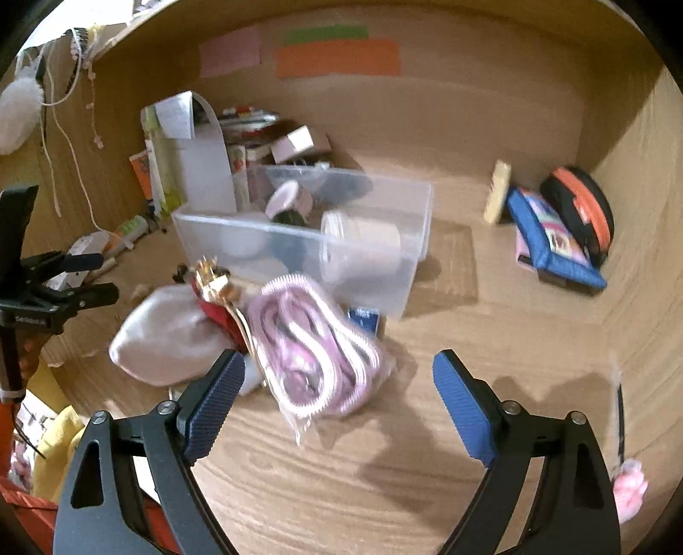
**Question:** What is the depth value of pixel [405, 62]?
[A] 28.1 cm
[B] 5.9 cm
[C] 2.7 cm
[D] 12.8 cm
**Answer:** A

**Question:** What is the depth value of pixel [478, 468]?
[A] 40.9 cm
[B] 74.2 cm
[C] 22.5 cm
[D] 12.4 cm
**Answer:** D

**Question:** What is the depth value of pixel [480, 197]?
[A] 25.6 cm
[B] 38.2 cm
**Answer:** B

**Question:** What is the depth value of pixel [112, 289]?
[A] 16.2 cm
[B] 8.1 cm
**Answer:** A

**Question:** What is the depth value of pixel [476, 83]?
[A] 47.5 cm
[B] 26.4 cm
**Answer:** B

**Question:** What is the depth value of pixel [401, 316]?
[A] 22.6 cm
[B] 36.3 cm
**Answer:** A

